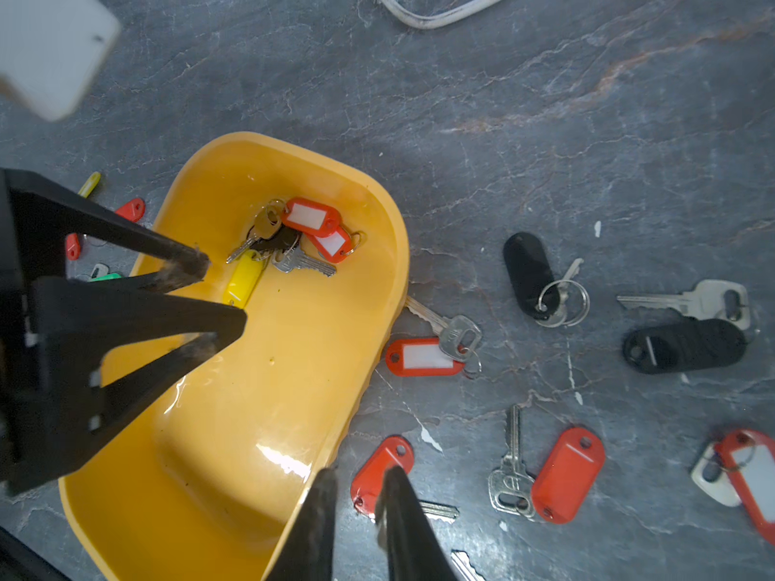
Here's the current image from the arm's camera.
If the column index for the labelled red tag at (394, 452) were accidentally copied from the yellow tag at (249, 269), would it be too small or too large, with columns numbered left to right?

too small

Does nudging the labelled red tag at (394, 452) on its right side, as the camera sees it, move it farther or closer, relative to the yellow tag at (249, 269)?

closer

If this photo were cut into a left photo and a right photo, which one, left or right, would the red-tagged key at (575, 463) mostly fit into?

right

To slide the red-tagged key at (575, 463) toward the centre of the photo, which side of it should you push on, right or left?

right

